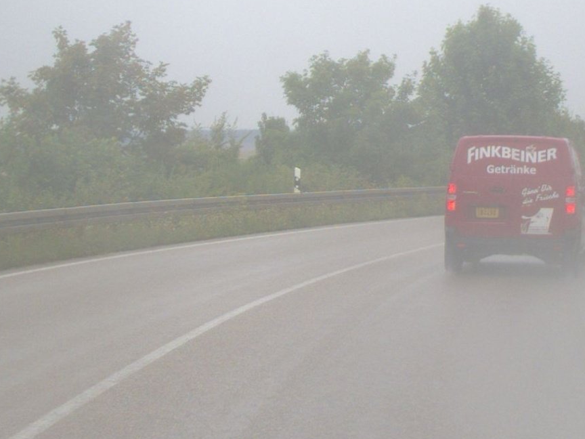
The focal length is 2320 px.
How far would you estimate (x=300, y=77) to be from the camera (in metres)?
69.4

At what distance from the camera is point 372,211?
53705 millimetres

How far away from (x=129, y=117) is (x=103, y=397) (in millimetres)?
35500

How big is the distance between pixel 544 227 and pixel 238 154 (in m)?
35.1

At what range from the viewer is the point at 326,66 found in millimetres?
68451

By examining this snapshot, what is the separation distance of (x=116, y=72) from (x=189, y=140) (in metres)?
2.70

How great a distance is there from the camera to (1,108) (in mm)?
45758

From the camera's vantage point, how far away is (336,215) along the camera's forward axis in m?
50.8

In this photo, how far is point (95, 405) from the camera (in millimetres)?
14380

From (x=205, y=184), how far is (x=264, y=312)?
1165 inches

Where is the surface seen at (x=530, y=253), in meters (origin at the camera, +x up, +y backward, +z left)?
(-0.46, -30.83, -3.16)

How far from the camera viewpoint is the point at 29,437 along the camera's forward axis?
12.3 meters

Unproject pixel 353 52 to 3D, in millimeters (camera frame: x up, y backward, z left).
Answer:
(4964, -69281, -1825)

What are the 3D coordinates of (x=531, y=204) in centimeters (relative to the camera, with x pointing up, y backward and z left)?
(19, -3078, -317)

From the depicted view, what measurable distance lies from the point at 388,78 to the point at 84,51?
737 inches

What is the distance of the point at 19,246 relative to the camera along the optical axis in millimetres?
30433

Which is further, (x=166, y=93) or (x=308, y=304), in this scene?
(x=166, y=93)

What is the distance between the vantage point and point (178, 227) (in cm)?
3933

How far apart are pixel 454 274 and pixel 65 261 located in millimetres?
5400
